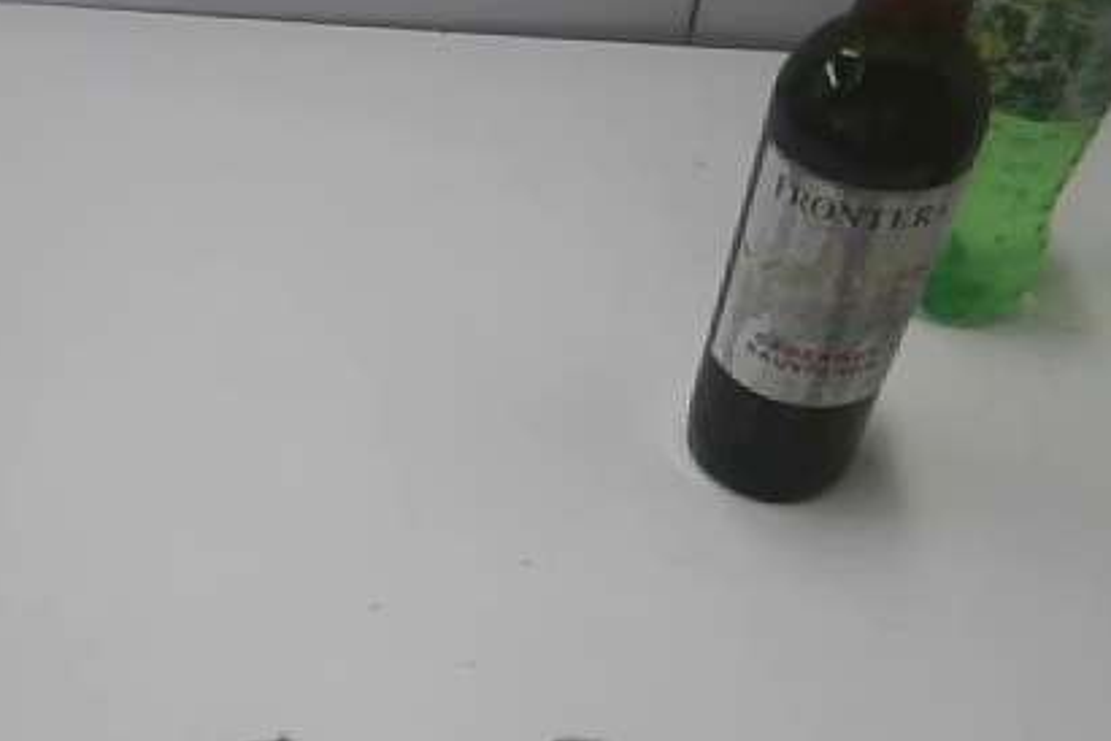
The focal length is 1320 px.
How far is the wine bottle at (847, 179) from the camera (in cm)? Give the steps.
True size: about 5.4 cm
Opposite edges: (758, 156), (952, 207)
Size in pixels = sqrt((952 - 758)^2 + (207 - 156)^2) = 201 px
Distance from the camera = focal length * true size / size in pixels = 1320 * 5.4 / 201 = 35.5 cm
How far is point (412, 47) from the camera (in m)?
0.678
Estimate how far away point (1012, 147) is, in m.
0.469
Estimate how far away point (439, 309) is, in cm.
53.3
